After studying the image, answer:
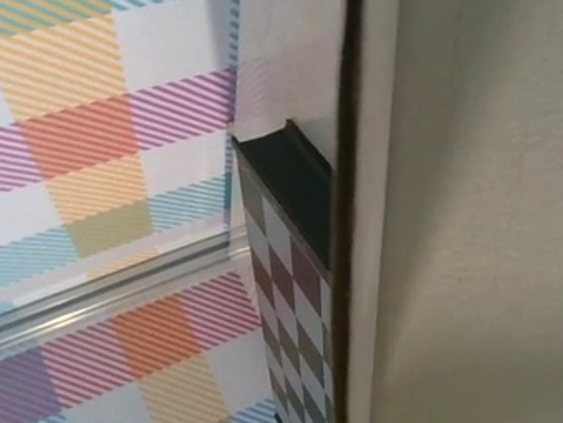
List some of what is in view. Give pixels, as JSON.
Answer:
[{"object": "cardboard", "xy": [373, 209]}]

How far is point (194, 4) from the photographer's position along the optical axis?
502mm

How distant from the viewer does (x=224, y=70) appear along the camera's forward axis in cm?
58.0

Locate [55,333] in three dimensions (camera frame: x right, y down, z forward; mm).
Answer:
(-274, 151, 815)

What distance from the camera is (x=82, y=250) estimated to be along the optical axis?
0.747 metres

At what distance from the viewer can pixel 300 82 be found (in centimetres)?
41.0

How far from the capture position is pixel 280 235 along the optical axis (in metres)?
0.413

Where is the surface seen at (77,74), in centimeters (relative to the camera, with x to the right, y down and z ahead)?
(-15.1, -10.1, 51.6)

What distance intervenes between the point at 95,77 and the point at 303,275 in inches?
9.65

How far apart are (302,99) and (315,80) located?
0.099 ft

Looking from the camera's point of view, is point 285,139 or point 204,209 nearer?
point 285,139

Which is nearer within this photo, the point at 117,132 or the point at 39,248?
the point at 117,132

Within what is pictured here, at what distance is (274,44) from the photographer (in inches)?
16.88

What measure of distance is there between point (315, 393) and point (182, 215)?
13.97 inches

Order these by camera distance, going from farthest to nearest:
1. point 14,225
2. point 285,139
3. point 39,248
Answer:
1. point 39,248
2. point 14,225
3. point 285,139

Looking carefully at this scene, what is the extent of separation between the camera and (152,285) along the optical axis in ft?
2.783

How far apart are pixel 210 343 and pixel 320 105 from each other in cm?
50.5

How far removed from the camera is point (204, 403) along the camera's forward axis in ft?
2.593
